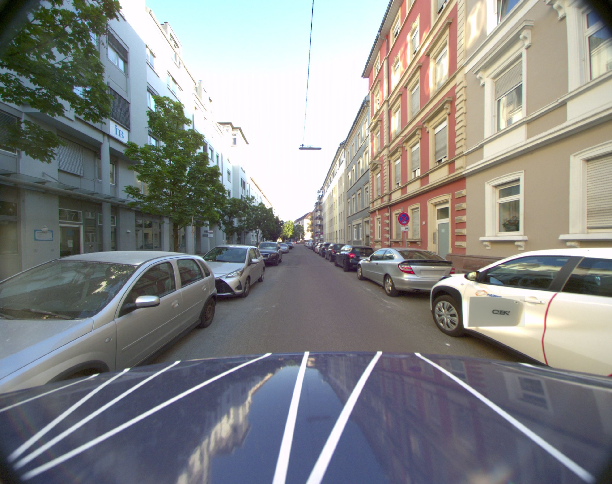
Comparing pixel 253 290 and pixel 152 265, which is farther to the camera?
pixel 253 290

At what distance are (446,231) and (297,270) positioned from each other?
8.00m

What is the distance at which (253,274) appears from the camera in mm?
7142

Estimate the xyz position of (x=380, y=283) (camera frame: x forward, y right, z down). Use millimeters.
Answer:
(6605, 2257, 1198)

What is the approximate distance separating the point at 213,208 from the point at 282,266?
5925 millimetres

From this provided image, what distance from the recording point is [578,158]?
522cm

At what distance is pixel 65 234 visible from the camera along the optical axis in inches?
365

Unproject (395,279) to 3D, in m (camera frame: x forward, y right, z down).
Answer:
(5.78, 2.39, 0.95)

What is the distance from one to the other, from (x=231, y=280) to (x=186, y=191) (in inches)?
260

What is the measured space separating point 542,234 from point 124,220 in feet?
59.2

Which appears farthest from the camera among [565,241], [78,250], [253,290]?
[78,250]

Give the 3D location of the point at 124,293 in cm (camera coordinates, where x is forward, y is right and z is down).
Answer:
(239, -204, 54)

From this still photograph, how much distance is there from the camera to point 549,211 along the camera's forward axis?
5.85m

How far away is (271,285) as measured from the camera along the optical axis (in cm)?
876

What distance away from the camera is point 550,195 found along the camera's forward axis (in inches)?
229

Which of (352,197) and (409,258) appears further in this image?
(352,197)

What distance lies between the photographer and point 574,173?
5306mm

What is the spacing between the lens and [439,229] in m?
10.9

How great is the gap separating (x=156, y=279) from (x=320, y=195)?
59.3m

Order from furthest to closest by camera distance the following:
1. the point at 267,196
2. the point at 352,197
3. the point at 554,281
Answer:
the point at 267,196, the point at 352,197, the point at 554,281

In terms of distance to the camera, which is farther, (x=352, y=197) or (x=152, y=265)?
(x=352, y=197)

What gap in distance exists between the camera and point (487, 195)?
304 inches

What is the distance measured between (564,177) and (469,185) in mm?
3165
